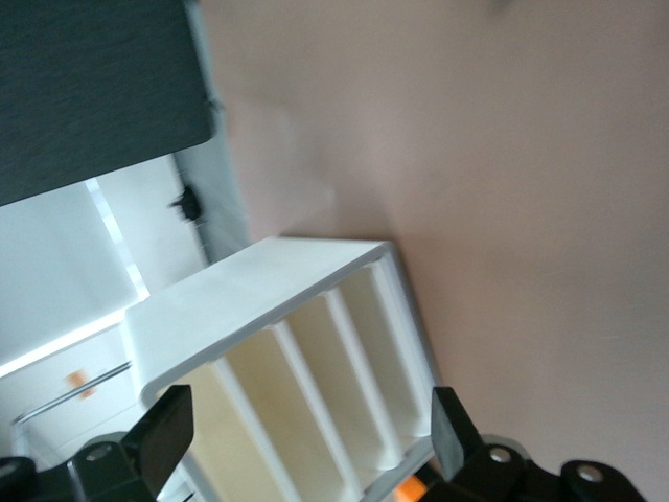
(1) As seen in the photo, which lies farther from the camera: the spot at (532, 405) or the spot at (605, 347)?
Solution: the spot at (532, 405)
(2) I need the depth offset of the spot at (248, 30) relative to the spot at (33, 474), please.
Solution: about 432 millimeters
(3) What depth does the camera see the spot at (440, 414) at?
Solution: about 138 millimeters
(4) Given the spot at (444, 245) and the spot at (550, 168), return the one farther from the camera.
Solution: the spot at (444, 245)
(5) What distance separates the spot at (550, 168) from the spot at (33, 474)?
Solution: about 308 millimeters
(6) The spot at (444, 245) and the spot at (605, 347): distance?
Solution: about 158 millimeters
